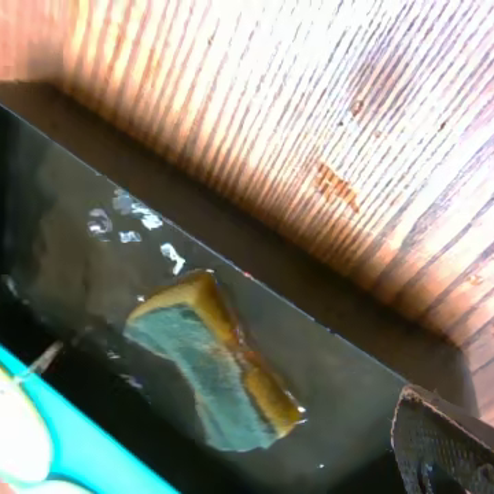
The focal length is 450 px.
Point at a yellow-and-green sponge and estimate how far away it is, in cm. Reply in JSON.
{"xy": [209, 364], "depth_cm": 22.3}
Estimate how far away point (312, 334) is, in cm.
20.9
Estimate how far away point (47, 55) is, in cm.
21.7
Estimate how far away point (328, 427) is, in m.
0.234
